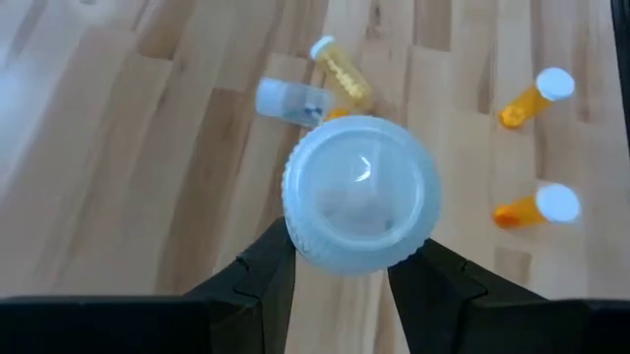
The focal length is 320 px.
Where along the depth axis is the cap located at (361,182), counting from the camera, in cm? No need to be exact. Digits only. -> 8
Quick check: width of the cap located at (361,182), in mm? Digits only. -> 37
